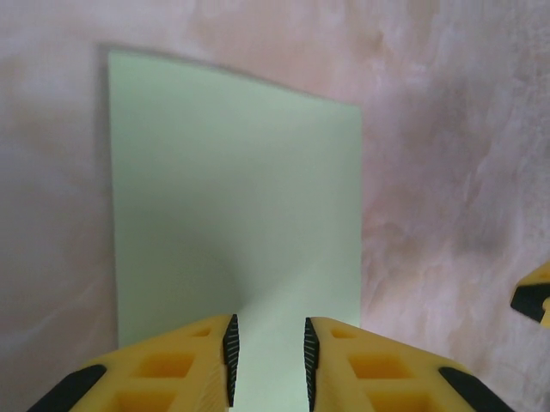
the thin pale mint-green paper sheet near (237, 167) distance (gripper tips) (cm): 5
